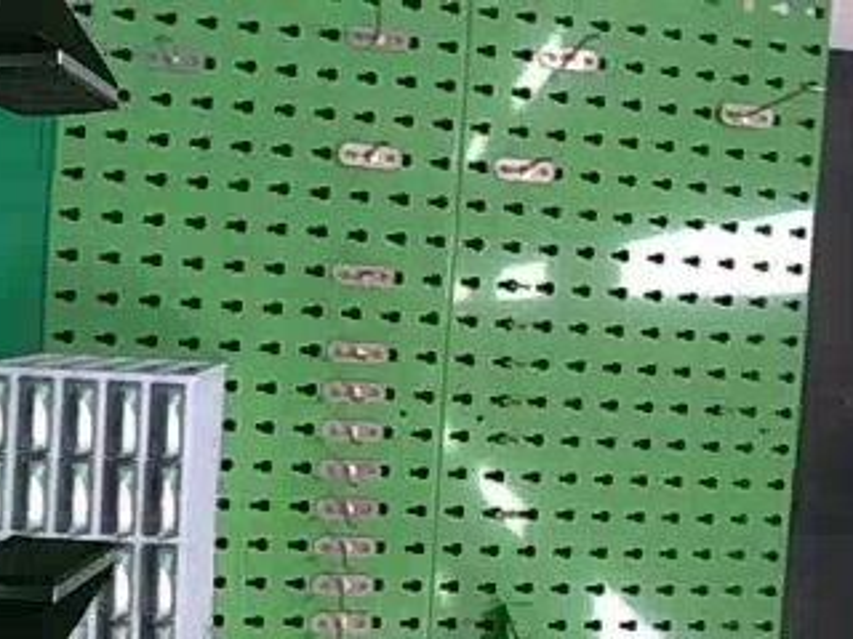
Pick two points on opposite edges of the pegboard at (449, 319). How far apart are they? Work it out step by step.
Physical span ≈ 98.1 cm
Edge pixels: (49, 319), (803, 319)
Span in pixels = 803 − 49 = 754 px
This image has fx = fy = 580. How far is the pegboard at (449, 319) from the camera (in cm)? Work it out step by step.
Depth = focal length × physical span / span in pixels = 580 × 98.1 / 754 = 75.5 cm
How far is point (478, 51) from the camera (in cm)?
74.4
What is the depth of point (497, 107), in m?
0.736
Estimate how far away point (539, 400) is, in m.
0.772
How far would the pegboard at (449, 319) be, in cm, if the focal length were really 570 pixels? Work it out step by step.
Depth = focal length × physical span / span in pixels = 570 × 98.1 / 754 = 74.2 cm
